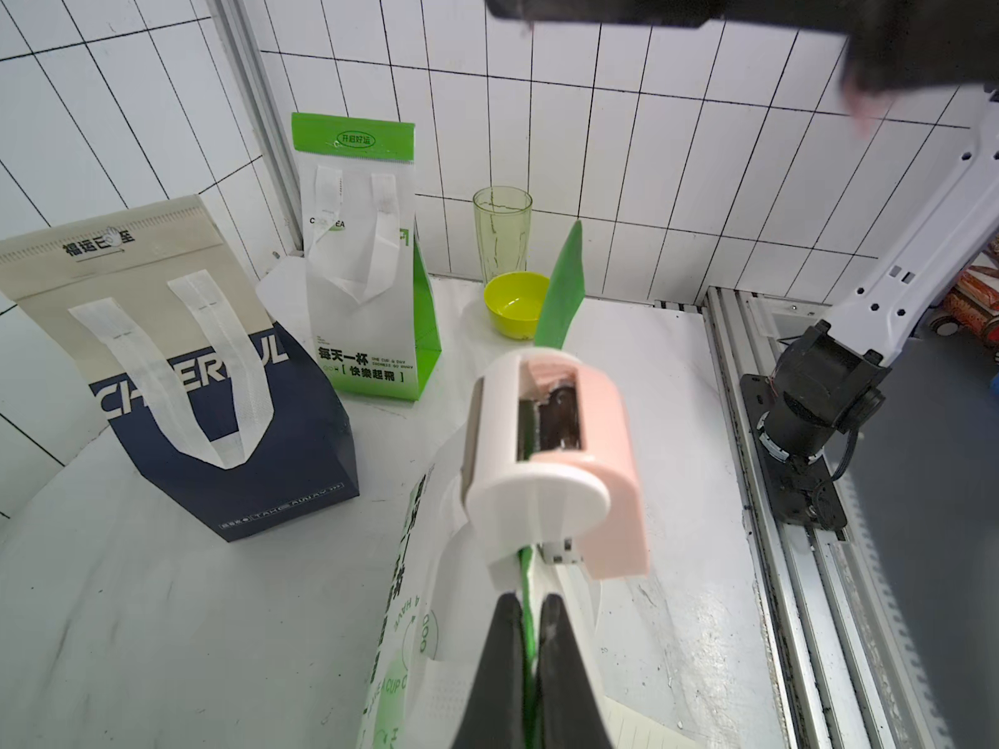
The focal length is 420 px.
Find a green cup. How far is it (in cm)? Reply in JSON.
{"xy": [502, 204], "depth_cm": 60.9}
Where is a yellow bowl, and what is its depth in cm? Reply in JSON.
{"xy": [515, 292], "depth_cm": 63.1}
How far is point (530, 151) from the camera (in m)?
0.61
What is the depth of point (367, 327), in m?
0.46
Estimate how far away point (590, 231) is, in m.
0.68
